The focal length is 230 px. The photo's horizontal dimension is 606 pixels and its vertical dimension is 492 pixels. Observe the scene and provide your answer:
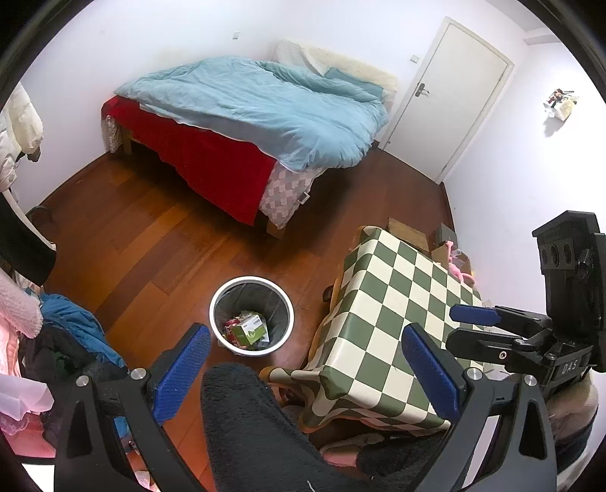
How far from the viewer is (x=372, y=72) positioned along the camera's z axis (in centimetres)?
185.7

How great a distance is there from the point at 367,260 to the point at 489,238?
1241 millimetres

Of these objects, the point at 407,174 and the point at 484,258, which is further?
the point at 407,174

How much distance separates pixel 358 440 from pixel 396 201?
1.791 metres

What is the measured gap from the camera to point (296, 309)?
3.312 feet

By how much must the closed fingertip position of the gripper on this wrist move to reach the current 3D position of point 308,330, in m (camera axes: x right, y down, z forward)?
(0.014, 0.281, 0.836)

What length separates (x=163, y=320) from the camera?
0.787 metres

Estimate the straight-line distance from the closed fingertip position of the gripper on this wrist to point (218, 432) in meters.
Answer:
0.340

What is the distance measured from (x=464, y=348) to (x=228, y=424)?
0.374 metres

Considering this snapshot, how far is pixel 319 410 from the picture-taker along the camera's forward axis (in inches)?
18.41

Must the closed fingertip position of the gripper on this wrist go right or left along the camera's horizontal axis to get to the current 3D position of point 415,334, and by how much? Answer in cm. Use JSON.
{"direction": "right", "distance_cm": 5.2}

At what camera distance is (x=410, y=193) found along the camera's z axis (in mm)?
2075

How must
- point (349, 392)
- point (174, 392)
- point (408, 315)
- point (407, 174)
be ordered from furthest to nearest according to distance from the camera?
point (407, 174) > point (408, 315) > point (349, 392) > point (174, 392)

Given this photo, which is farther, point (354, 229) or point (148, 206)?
point (354, 229)

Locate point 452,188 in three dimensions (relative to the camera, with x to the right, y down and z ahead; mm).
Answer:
(1663, -775, 2159)

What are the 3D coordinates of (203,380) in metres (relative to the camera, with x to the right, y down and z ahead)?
(-0.206, 0.251, 0.392)

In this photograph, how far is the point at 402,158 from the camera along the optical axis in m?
2.555

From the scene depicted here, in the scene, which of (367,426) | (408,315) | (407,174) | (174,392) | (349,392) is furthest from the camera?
(407,174)

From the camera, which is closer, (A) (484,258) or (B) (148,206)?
(B) (148,206)

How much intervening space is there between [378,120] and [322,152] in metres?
1.468

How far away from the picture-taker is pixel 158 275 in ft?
2.906

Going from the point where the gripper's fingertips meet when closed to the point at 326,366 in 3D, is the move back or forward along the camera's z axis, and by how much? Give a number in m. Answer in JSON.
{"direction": "forward", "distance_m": 0.334}

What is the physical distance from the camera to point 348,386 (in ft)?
1.446

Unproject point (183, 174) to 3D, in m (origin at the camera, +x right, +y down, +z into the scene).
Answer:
(-0.646, -0.440, 1.060)

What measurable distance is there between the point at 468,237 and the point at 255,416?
6.211ft

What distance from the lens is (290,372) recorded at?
523 mm

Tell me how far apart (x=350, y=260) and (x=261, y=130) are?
0.587 meters
